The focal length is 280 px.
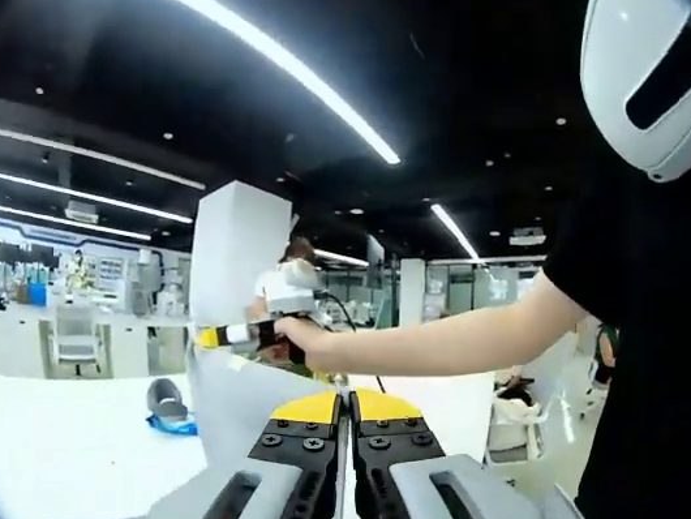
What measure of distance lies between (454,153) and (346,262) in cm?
313.1

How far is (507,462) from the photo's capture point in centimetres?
75.0

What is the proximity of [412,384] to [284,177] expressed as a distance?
332.3 centimetres

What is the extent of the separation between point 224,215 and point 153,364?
7.339ft

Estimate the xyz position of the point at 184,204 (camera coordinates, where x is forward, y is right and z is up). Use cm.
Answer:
(430.5, -290.8, 100.4)

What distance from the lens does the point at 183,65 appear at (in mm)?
1638

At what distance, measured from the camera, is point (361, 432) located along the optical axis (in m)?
0.075

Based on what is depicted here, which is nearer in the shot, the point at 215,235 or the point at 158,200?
the point at 215,235

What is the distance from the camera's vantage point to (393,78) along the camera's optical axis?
192.2 centimetres

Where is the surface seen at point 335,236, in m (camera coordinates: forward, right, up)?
(5.413, -0.195, 0.448)

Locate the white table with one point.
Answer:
[41, 437]

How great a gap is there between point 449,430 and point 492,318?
0.589m

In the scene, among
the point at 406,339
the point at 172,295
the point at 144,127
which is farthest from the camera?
the point at 172,295

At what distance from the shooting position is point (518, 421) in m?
0.749

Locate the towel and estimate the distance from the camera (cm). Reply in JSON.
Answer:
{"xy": [174, 427], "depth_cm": 52.0}

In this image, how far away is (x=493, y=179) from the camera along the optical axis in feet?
10.469

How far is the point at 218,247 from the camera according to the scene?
11.006 feet

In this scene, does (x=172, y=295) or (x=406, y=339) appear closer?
(x=406, y=339)

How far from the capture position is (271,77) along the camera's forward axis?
1995mm
